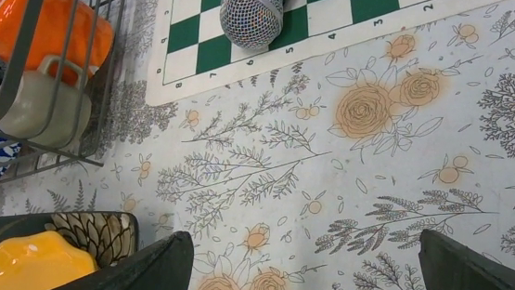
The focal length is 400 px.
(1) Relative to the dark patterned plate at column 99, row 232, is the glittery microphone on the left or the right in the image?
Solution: right
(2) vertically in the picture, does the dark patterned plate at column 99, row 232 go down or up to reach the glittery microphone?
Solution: up
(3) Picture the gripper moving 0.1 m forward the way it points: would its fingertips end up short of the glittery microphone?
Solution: yes
